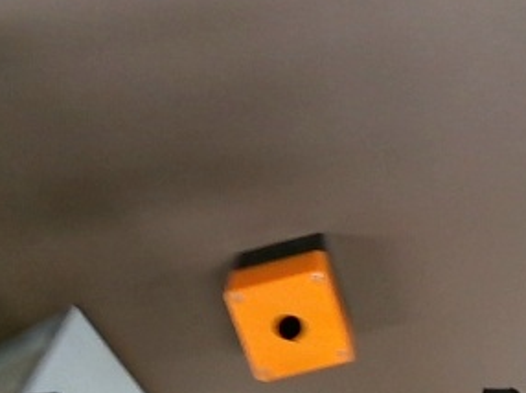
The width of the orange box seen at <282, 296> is 7.8 cm.
